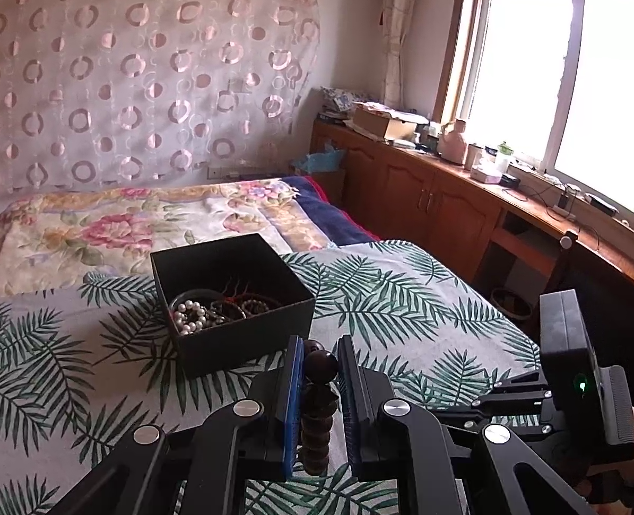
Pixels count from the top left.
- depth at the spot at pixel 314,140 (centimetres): 226
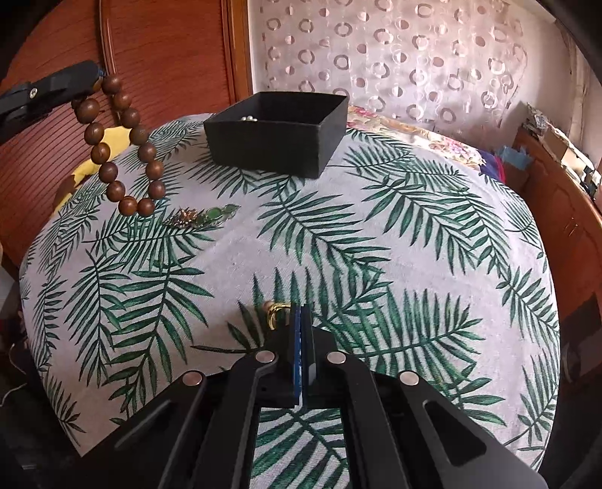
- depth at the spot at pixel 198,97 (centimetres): 91
